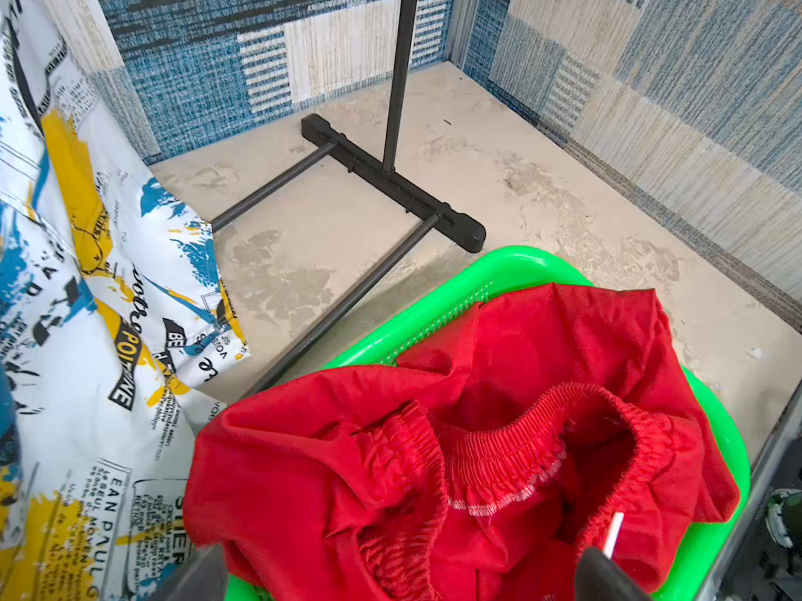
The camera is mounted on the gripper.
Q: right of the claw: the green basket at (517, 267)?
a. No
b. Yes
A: b. Yes
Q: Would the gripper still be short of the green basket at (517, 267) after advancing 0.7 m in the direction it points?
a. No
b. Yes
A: a. No
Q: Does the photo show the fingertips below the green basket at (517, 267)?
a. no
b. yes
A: b. yes
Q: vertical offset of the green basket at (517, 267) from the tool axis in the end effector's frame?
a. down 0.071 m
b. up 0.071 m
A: a. down 0.071 m
